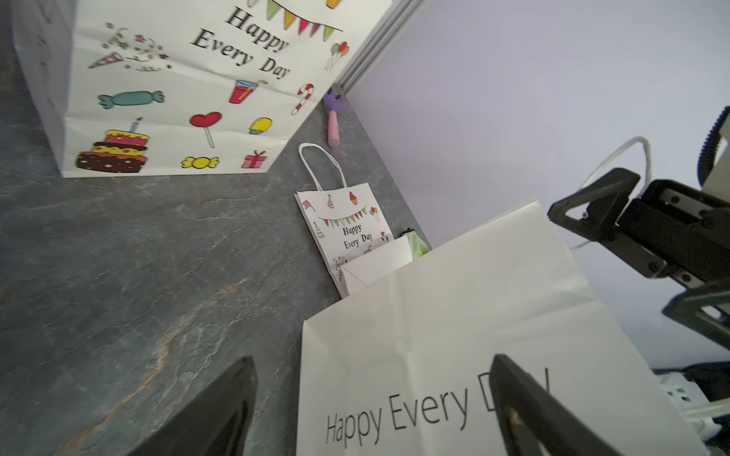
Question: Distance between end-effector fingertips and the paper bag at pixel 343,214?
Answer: About 40.0 cm

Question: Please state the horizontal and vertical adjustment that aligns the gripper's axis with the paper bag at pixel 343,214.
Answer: Left: 4.6 cm and down: 11.5 cm

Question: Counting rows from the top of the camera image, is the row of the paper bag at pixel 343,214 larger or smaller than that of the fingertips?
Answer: Smaller

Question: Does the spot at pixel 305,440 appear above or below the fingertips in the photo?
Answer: Below

